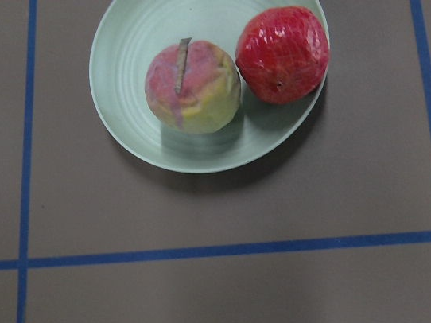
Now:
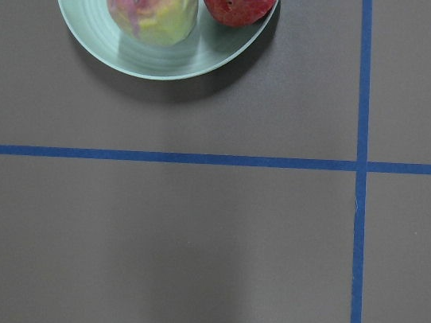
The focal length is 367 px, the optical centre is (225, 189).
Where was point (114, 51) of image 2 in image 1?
[157, 146]
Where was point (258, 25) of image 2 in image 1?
[309, 98]
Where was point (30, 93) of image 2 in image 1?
[75, 199]
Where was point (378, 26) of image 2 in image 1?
out of view
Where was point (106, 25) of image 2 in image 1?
[144, 119]
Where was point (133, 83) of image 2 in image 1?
[180, 175]
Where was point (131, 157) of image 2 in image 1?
[187, 255]
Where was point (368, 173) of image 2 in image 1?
out of view
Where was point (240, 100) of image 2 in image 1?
[298, 178]
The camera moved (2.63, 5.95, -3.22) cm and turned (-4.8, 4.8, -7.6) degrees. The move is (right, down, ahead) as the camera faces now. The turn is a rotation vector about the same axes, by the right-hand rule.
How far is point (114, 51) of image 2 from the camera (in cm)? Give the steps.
Same point in image 1: (157, 146)
Lens distortion: small
Corrected for the turn = (157, 146) rotated by (4.8, -4.8, 7.6) degrees = (132, 102)
Disparity in y = 102 - 51 = 51 px
Pixels from centre = 102 - 189 = -87 px
Depth = (focal length · move down - pixels from centre · move ahead) / disparity = (367 · 5.95 - (-87) · (-3.22)) / 51 = (2183.65 - 280.14) / 51 = 1903.51 / 51 = 37.3 cm
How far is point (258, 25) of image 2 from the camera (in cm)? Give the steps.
Same point in image 1: (309, 98)
Lens distortion: small
Corrected for the turn = (309, 98) rotated by (4.8, -4.8, 7.6) degrees = (292, 77)
Disparity in y = 77 - 25 = 52 px
Pixels from centre = 77 - 189 = -112 px
Depth = (focal length · move down - pixels from centre · move ahead) / disparity = (367 · 5.95 - (-112) · (-3.22)) / 52 = (2183.65 - 360.64) / 52 = 1823.01 / 52 = 35.1 cm
